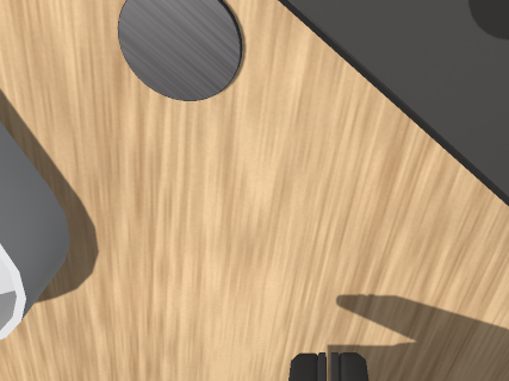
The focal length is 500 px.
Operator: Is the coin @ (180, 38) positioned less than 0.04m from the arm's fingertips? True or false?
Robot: False
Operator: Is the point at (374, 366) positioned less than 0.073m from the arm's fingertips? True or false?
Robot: True
